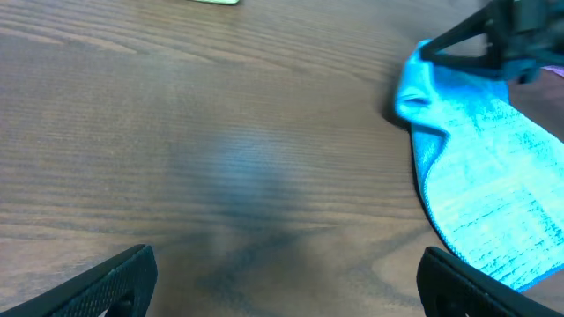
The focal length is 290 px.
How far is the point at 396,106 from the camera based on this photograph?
31.6 cm

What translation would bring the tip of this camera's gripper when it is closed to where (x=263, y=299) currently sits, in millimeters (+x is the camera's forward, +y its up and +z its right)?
(97, -61, -13)

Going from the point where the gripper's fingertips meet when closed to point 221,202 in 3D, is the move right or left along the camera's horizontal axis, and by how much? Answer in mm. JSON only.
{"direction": "left", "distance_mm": 47}

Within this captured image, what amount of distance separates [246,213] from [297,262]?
5.3 cm

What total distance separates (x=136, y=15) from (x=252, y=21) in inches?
5.13

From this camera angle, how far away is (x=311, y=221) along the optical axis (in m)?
0.232

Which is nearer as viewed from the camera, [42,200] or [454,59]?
[42,200]

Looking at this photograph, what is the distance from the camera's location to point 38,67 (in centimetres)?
23.9

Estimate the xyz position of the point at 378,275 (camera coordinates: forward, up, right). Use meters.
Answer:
(0.223, -0.091, 0.074)

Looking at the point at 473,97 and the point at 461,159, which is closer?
the point at 461,159

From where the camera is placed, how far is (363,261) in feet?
0.742

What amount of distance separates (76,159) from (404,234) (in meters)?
0.269

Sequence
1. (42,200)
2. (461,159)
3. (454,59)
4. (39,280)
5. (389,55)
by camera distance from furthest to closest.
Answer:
(389,55) > (461,159) > (454,59) > (42,200) > (39,280)

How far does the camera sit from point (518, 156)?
333 millimetres

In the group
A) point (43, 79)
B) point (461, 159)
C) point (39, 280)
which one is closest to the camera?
point (39, 280)

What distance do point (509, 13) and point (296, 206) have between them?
24.6 cm

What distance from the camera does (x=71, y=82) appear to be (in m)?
0.240

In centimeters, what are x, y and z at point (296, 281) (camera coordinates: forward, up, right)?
(20.4, -8.8, 0.9)

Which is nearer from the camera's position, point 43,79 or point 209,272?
point 209,272

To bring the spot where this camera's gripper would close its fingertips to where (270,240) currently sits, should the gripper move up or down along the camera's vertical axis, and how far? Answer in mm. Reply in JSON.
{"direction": "down", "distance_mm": 28}

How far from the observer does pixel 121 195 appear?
0.203 m

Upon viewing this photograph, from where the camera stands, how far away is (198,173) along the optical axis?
22.8 centimetres

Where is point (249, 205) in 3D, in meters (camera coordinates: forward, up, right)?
(0.225, -0.037, -0.027)

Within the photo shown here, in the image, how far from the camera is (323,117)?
298 mm

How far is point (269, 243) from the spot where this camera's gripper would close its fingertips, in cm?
12.2

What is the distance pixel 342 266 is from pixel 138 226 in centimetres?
15.1

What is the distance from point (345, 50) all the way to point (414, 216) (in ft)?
0.747
